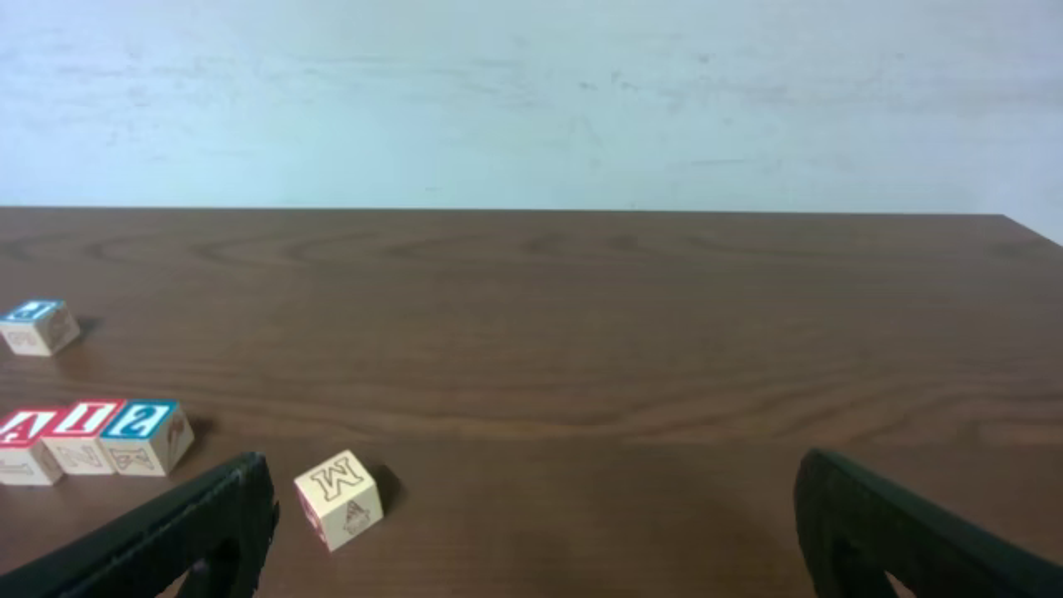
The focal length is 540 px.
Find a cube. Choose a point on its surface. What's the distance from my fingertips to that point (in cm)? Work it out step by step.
Where the fingertips would meet: pixel (525, 494), depth ≈ 9.5 cm
Cube: pixel (338, 492), depth ≈ 25.9 cm
Ahead = object depth - fingertip depth = 25.9 - 9.5 = 16.4 cm
Right of the fingertips ≈ -9.1 cm
Down from the fingertips ≈ 6.0 cm
Straight-line distance = √(ahead² + right² + down²) = √(16.4² + (-9.1)² + 6.0²) = 19.7 cm
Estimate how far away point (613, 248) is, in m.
0.541
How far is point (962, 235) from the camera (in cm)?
58.0
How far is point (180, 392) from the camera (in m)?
0.355
